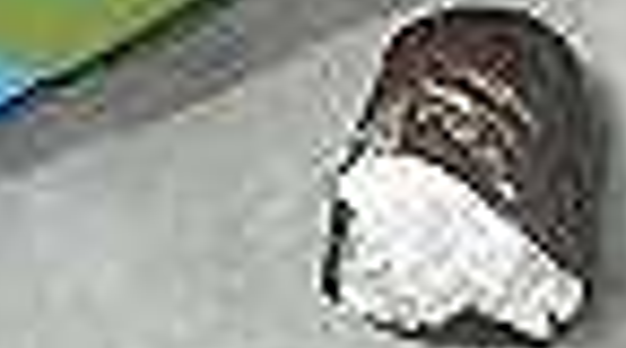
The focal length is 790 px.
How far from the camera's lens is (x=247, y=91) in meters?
1.320

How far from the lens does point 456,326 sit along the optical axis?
873mm

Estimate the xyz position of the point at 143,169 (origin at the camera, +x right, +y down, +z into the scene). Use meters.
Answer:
(-0.314, -0.007, 1.450)

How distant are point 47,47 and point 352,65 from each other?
0.571m

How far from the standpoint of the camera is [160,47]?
1.501m

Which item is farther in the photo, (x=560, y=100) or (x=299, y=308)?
(x=299, y=308)

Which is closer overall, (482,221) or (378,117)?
(482,221)

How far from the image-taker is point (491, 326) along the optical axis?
2.862ft

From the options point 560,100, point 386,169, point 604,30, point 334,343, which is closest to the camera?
point 386,169

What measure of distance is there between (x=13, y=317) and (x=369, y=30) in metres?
0.984

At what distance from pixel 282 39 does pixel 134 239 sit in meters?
0.454

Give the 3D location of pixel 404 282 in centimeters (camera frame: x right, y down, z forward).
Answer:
(9.7, 11.6, 83.3)

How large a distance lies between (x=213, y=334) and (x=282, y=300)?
0.508 ft

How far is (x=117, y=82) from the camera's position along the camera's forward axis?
1.562 meters

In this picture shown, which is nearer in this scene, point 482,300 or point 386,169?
point 386,169

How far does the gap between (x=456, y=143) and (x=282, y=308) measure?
0.489m

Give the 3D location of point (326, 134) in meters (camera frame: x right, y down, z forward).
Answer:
(0.019, -0.057, 1.191)

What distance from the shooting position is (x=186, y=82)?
56.25 inches

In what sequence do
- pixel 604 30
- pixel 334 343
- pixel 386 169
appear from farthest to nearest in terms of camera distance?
pixel 334 343 > pixel 604 30 > pixel 386 169

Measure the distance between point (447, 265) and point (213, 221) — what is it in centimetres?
60.6

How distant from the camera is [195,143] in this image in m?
1.373

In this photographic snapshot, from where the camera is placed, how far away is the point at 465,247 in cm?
75.3

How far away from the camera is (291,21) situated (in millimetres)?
1296
